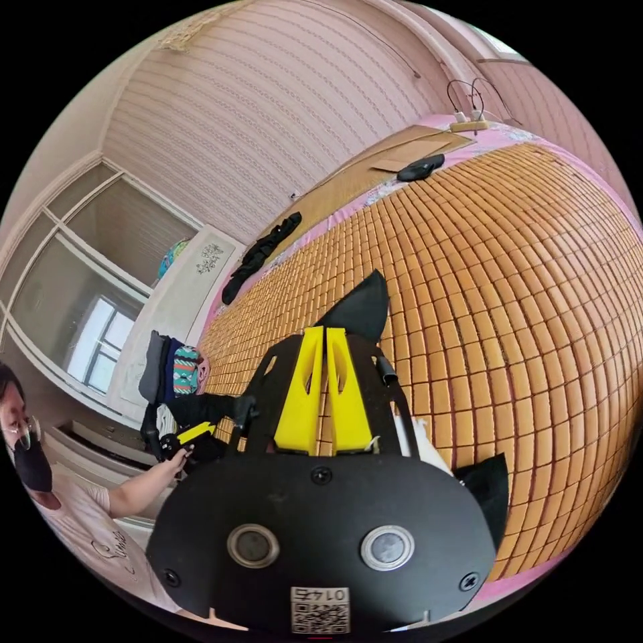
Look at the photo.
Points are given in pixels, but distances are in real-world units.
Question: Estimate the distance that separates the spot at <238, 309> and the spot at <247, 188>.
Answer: approx. 109.4 cm

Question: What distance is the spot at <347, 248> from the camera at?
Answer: approx. 42.5 cm

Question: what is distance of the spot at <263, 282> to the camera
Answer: approx. 73.5 cm

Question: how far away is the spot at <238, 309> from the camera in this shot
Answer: approx. 79.5 cm

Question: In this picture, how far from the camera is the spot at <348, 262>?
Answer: approx. 39.2 cm

